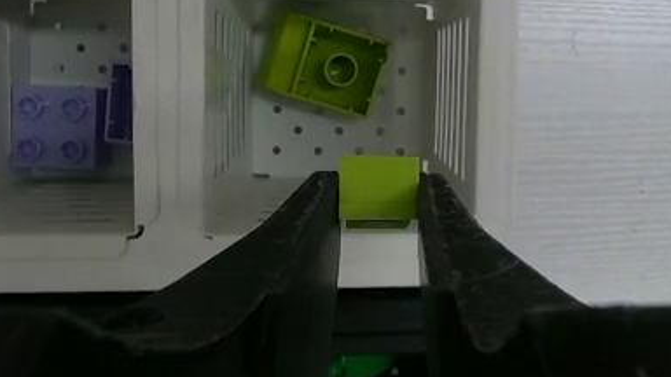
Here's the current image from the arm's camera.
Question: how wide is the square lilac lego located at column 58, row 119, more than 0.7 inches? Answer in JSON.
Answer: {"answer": true}

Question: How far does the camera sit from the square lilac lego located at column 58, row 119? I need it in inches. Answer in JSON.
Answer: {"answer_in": 10.3}

